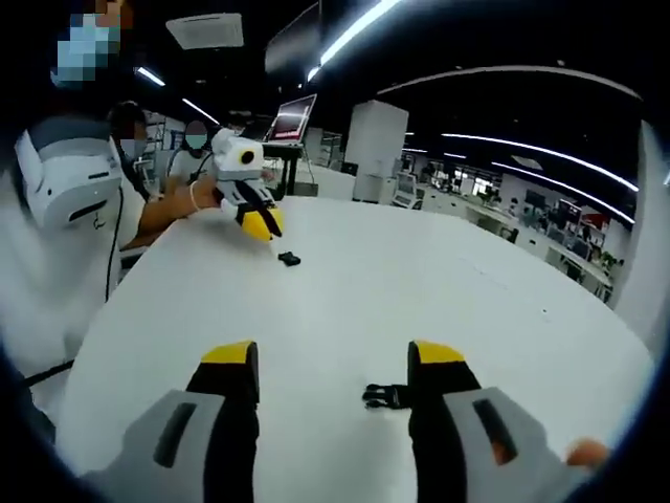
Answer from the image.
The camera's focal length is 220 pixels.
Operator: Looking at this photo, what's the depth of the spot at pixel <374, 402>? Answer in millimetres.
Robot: ~125 mm
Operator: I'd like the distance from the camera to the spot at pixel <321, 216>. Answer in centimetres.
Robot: ~54.3 cm
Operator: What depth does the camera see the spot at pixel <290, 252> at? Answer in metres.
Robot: ~0.307 m
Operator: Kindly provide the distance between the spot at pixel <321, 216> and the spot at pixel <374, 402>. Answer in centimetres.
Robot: ~46.4 cm
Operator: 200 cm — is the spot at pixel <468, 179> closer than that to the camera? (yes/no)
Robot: No
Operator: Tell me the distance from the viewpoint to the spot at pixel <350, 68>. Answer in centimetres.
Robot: ~309.4 cm
